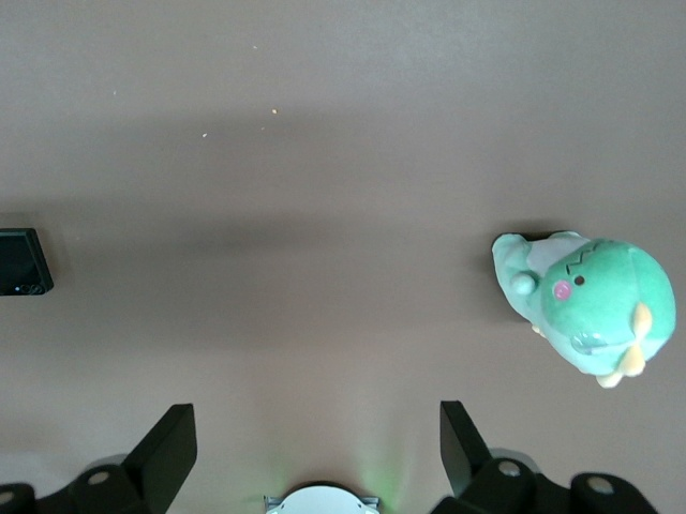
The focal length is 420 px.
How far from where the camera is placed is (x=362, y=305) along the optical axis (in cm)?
53.0

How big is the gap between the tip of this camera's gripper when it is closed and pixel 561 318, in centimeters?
28.2

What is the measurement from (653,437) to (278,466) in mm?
576

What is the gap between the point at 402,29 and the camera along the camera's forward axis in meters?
0.405

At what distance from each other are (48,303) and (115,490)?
0.542 metres

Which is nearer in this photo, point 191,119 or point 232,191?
point 191,119

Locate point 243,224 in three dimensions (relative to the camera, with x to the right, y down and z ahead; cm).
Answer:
(-11.9, -4.0, 48.6)

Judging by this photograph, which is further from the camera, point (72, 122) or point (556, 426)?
point (556, 426)

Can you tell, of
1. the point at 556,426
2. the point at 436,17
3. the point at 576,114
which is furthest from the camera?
the point at 556,426

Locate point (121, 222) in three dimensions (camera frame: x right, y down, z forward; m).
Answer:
(-0.264, -0.043, 0.485)

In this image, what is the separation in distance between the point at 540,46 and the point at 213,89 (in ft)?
1.095

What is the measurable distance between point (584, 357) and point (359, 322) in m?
0.262

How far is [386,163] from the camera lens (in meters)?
0.458

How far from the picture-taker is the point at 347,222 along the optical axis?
0.485 metres

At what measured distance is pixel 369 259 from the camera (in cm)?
50.4

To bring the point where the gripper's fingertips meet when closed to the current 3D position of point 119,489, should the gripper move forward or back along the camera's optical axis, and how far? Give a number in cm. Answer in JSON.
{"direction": "back", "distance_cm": 6.5}

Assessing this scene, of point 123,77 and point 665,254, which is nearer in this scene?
point 123,77

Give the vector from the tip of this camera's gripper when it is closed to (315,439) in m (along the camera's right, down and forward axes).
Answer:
(-0.034, 0.214, 0.461)

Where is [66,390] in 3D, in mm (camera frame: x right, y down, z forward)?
(-398, 188, 587)

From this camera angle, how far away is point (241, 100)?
431mm

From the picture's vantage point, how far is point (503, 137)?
0.446 m

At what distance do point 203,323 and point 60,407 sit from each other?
27.1 cm

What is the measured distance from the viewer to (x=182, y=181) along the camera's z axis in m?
0.466

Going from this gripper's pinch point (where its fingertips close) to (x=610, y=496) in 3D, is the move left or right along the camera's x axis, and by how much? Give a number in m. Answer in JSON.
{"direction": "right", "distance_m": 0.069}

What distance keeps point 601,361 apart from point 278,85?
0.402 metres

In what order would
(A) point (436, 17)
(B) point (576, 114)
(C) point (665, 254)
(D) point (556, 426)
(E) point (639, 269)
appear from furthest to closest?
(D) point (556, 426) → (C) point (665, 254) → (B) point (576, 114) → (A) point (436, 17) → (E) point (639, 269)

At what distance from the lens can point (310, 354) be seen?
56.1 cm
